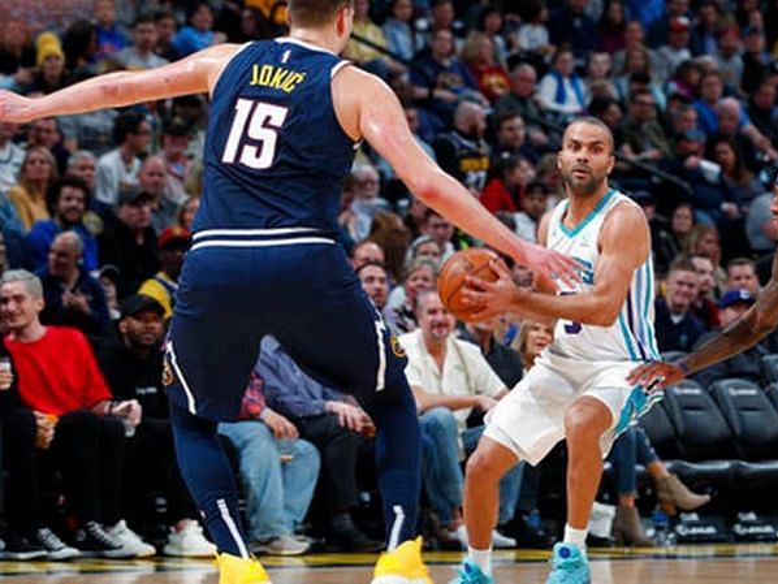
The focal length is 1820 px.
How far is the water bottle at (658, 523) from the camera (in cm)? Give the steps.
Edge pixels: (658, 506), (660, 545)
True size ~ 27.7 cm
Size in pixels = sqrt((660 - 658)**2 + (545 - 506)**2) = 39 px
Distance = focal length * true size / size in pixels = 1820 * 27.7 / 39 = 1292.7 cm
